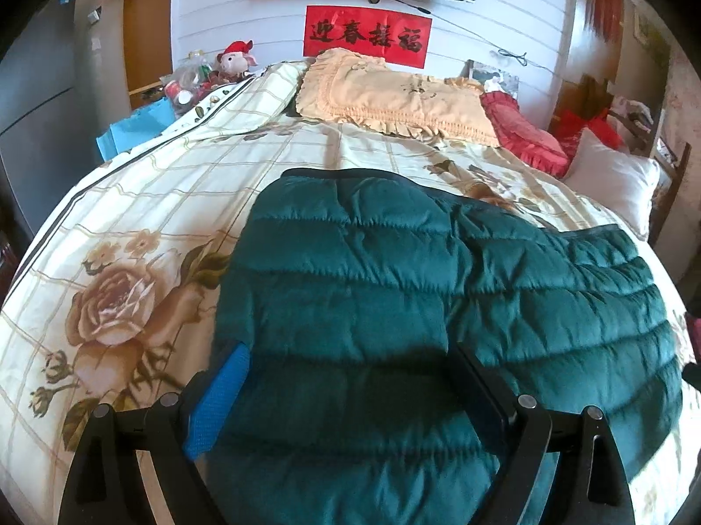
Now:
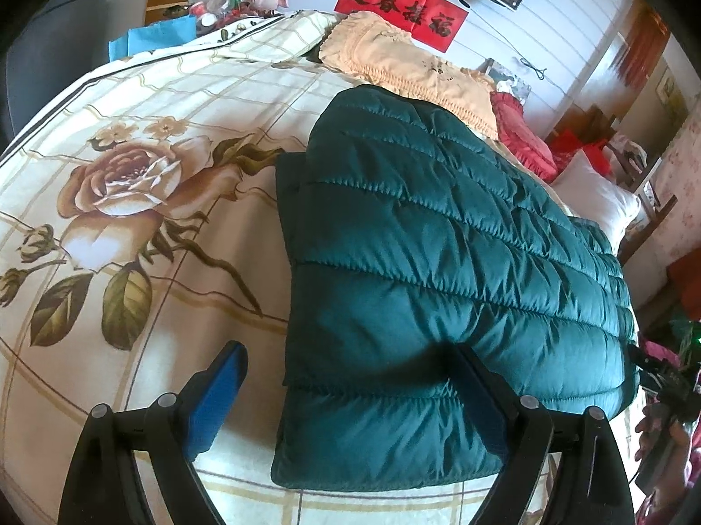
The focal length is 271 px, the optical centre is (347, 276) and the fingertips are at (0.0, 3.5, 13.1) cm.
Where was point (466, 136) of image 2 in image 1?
[404, 207]
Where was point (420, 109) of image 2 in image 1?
[343, 191]
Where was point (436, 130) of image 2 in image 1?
[360, 216]
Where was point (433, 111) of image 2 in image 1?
[357, 188]
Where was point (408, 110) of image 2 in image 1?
[327, 199]
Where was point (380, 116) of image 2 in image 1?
[292, 221]
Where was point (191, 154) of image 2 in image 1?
[162, 274]
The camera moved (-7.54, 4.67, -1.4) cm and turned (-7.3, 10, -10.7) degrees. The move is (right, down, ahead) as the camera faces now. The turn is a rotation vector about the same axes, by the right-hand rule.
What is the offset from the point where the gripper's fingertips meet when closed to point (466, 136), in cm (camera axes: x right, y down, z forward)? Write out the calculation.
In image 1: (404, 207)
Lens distortion: too large to triangulate
Depth by eye ≈ 16.0 cm
Right of the camera ≈ 8.4 cm
Down from the camera ≈ -9.9 cm
Offset = (right, down, depth) - fingertips = (8.4, -9.9, 16.0) - (0.0, 3.5, 13.1) = (8.4, -13.4, 2.9) cm
If I closed now, would that point be between the fingertips? no
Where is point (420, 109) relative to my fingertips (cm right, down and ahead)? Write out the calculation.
In image 1: (343, 191)
Lens distortion: too large to triangulate
Depth by eye ≈ 16.1 cm
Right of the camera ≈ 5.2 cm
Down from the camera ≈ -11.9 cm
Offset = (right, down, depth) - fingertips = (5.2, -11.9, 16.1) - (0.0, 3.5, 13.1) = (5.2, -15.4, 3.0) cm
If I closed now, would that point be between the fingertips? no
